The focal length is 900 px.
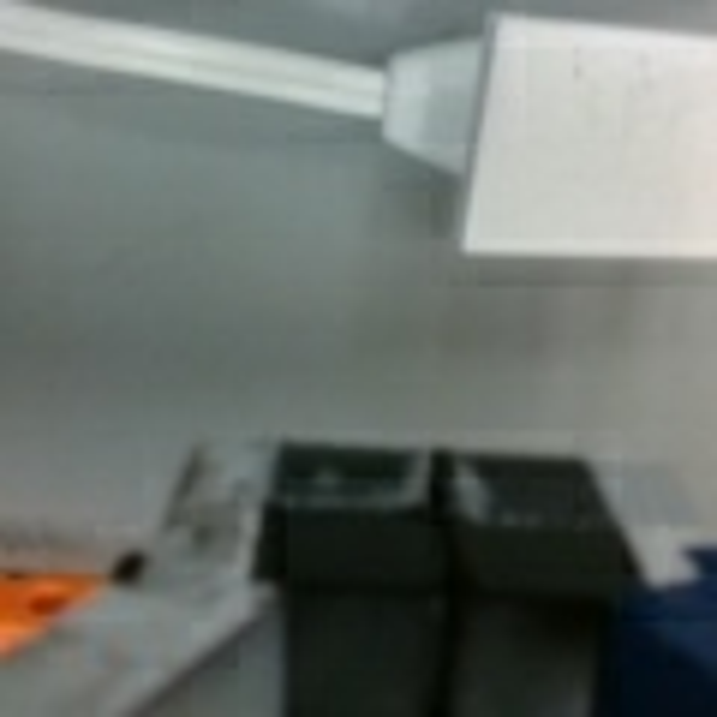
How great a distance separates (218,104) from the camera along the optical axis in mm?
143

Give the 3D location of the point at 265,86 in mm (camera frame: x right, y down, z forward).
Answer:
(-18, -43, 131)

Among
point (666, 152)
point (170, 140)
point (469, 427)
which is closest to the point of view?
point (666, 152)

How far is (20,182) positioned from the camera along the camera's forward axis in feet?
0.482

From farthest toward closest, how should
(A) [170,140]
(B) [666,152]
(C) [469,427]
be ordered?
1. (C) [469,427]
2. (A) [170,140]
3. (B) [666,152]

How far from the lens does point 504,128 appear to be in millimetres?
121

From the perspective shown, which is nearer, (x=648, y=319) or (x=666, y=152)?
(x=666, y=152)

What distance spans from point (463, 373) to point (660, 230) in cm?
4.7

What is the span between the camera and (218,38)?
0.136 m

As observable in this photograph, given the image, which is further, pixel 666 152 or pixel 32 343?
pixel 32 343

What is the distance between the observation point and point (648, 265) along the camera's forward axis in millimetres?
156

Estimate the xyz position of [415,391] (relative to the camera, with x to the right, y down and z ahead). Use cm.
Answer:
(0.5, 0.1, 16.4)

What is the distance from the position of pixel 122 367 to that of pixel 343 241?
0.149 ft

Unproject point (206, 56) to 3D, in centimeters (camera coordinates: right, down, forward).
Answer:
(-2.6, -4.7, 12.9)

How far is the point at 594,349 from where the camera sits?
0.532 feet

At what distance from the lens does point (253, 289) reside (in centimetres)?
15.5

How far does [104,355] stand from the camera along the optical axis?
0.160m

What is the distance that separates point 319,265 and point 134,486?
56 mm

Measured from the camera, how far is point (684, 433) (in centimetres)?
17.0

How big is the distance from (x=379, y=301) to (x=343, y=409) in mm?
22

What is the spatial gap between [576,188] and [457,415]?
0.054 m

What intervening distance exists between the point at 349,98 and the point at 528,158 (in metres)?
0.029

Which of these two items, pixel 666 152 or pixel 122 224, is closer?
pixel 666 152
